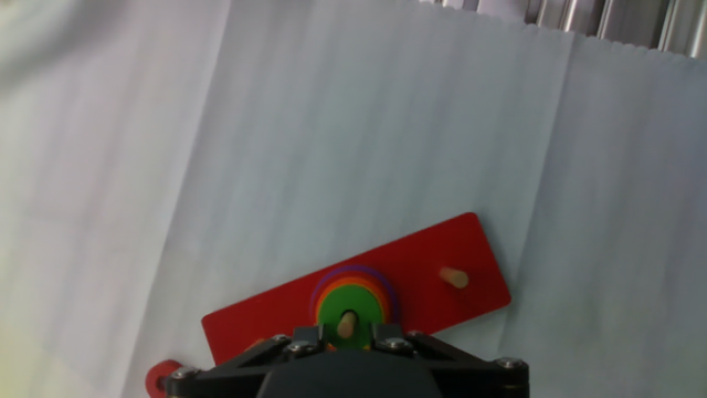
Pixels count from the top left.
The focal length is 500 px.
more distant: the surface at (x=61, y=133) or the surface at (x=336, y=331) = surface at (x=61, y=133)
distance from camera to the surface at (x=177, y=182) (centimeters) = 32.3
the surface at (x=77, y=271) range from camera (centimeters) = 32.1
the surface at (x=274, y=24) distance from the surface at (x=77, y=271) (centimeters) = 20.3
